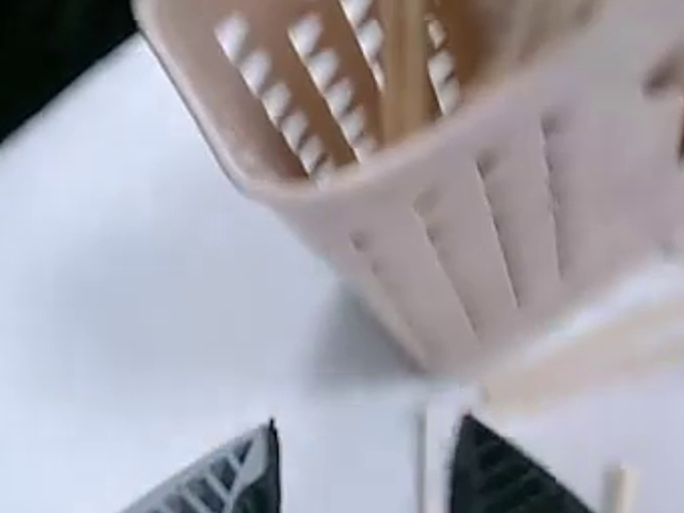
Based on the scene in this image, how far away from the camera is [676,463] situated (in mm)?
284

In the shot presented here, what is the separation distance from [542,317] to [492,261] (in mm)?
72

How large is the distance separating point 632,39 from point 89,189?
0.880 feet

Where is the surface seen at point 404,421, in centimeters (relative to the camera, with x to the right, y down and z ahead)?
(2.2, 5.7, 31.3)

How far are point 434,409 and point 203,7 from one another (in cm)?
16.2

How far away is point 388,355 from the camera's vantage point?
32.3 centimetres

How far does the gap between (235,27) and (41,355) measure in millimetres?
194

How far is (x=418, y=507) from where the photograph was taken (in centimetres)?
30.1

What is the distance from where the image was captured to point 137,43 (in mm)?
414

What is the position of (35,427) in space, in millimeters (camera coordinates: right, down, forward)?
(-120, 67, 352)

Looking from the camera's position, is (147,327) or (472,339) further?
(147,327)

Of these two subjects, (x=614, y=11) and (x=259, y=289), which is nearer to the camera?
(x=614, y=11)

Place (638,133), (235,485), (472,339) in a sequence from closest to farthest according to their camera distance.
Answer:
1. (235,485)
2. (638,133)
3. (472,339)

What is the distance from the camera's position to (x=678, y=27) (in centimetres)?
18.4

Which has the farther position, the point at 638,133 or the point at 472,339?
the point at 472,339

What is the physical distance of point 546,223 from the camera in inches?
9.39

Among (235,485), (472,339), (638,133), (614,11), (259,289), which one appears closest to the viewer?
(235,485)

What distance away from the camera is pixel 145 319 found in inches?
14.06

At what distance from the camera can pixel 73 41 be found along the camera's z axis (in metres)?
0.769

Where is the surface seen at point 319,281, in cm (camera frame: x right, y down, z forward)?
(-0.8, 1.0, 34.2)

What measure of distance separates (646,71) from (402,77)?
0.197ft

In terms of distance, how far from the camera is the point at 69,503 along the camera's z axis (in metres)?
0.336

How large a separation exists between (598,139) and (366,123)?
0.084 m
